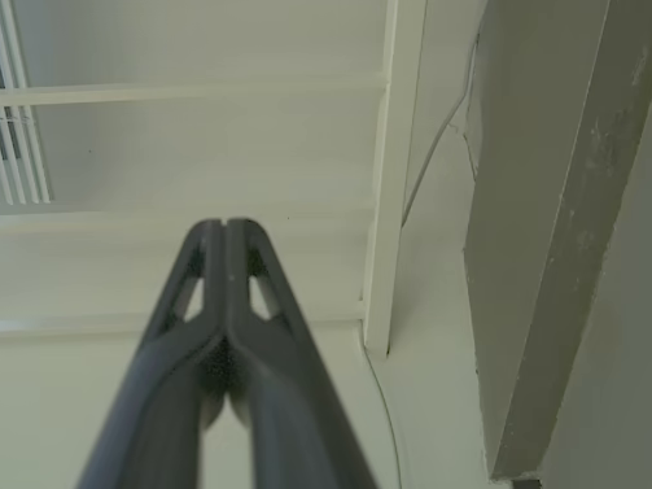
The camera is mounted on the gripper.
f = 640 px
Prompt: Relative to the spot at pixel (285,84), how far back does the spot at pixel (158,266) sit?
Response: approx. 24.3 cm

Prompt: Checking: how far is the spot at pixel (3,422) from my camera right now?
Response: approx. 101.2 cm

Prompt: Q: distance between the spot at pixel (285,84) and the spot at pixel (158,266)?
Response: approx. 42.6 cm

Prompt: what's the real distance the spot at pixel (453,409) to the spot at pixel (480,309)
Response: approx. 17.3 cm

